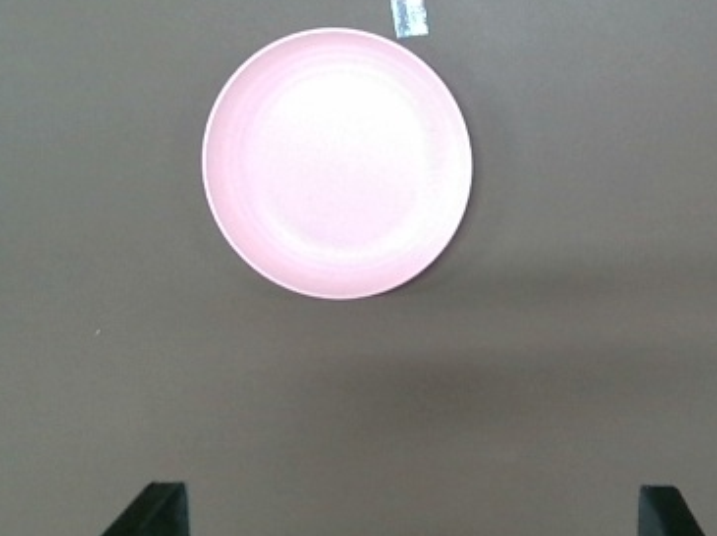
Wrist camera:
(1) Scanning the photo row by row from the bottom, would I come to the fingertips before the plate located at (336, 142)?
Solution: Yes.
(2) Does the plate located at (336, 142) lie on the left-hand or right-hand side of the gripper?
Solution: Left, as far as I can tell.
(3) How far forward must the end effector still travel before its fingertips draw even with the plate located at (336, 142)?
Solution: 0.413 m from the fingertips.
